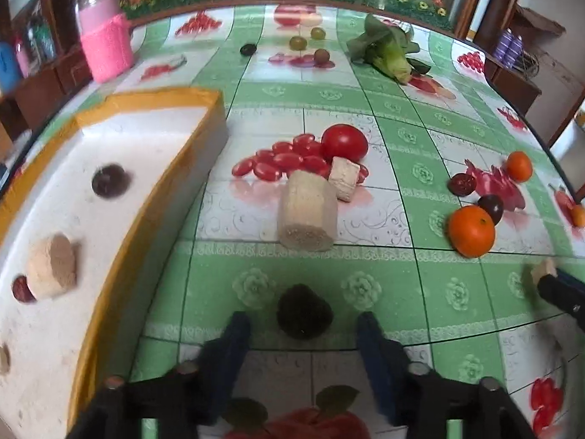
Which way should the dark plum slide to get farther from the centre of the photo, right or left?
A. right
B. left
B.
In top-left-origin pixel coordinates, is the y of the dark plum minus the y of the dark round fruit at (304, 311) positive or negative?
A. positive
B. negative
B.
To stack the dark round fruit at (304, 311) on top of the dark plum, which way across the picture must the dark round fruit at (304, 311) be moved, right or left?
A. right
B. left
B.
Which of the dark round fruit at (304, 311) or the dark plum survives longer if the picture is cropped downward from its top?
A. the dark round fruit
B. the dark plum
A.
